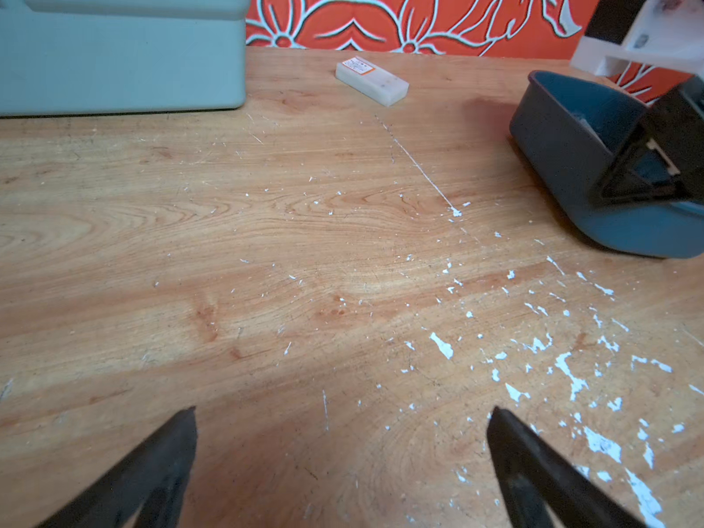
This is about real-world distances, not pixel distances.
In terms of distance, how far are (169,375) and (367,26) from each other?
555 millimetres

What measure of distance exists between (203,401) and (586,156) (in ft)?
1.190

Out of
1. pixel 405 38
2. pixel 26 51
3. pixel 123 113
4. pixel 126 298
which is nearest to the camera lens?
pixel 126 298

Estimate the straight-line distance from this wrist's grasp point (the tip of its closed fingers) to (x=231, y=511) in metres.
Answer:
0.099

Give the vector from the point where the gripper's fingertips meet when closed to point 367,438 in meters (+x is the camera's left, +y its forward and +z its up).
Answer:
(-0.013, 0.079, -0.047)

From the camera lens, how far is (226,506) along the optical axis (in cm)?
14.7

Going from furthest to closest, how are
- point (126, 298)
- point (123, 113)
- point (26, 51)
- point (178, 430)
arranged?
1. point (123, 113)
2. point (26, 51)
3. point (126, 298)
4. point (178, 430)

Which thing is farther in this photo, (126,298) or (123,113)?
(123,113)

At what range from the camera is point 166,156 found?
27.5cm

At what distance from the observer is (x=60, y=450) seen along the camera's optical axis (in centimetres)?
14.6

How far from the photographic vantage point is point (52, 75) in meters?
0.241

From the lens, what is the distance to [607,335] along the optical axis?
245 mm

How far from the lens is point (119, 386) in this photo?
0.165 meters

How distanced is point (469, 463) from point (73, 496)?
0.205 metres

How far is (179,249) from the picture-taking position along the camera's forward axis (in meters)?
0.222

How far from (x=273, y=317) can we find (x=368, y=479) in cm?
10.7

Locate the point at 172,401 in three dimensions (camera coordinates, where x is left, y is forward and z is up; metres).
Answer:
(0.103, 0.167, -0.073)

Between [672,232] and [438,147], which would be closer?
[672,232]

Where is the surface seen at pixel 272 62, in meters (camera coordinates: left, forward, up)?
(0.117, 0.419, 0.276)

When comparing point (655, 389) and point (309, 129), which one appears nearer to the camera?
point (655, 389)

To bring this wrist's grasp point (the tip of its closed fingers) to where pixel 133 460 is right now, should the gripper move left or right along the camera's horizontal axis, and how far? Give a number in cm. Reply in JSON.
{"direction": "left", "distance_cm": 4.9}

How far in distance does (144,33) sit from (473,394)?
0.375m

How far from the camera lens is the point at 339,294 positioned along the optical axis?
225 millimetres

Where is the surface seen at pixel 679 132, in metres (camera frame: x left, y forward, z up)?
(-0.225, 0.210, 0.085)

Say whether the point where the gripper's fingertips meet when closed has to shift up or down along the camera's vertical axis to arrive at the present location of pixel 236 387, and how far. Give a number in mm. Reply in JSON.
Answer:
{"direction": "down", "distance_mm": 21}

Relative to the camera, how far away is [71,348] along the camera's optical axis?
0.171m

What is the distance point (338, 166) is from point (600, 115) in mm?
364
